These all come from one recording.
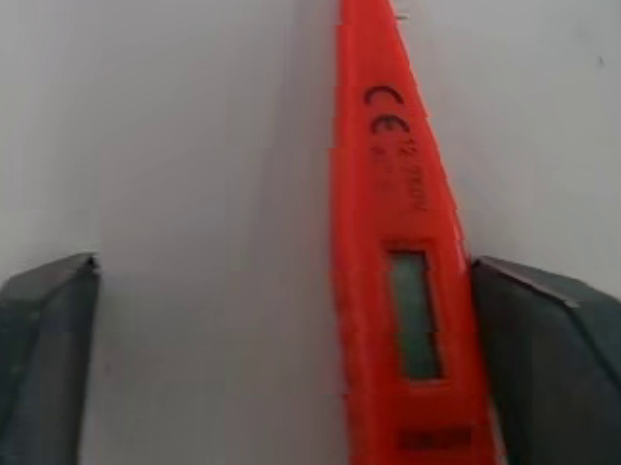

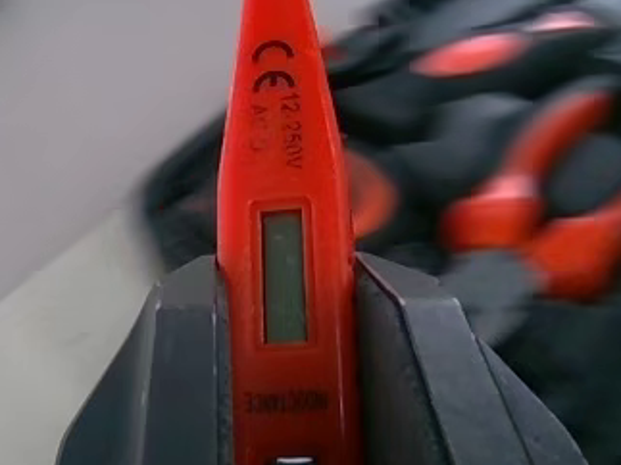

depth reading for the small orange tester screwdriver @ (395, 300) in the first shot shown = 9 cm.
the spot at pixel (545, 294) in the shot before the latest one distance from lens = 9 cm.
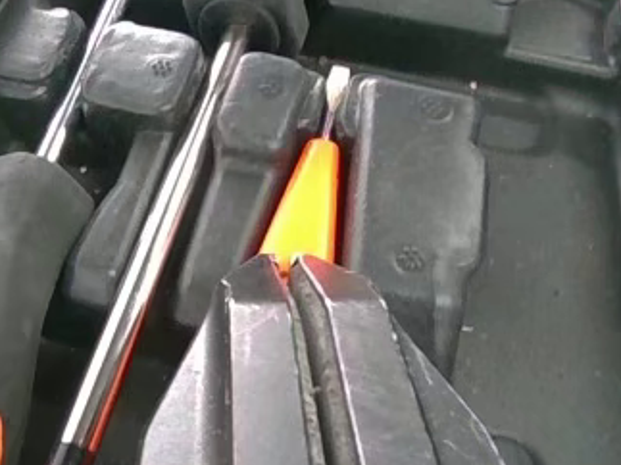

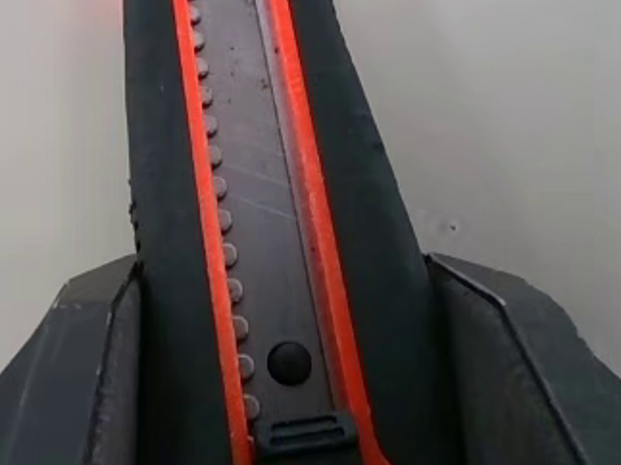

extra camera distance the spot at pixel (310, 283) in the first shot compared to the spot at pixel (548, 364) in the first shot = 2 cm.
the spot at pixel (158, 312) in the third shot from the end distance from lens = 8 cm.
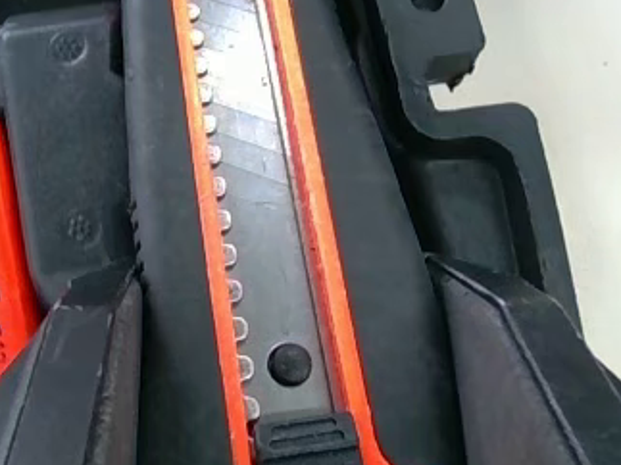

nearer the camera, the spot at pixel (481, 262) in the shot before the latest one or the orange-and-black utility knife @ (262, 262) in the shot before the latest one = The orange-and-black utility knife @ (262, 262) in the shot before the latest one.
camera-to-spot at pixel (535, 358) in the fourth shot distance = 7 cm.
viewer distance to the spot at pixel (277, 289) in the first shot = 10 cm.
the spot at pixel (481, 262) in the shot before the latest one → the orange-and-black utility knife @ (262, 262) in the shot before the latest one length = 4 cm.
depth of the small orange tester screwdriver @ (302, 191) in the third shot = 11 cm.
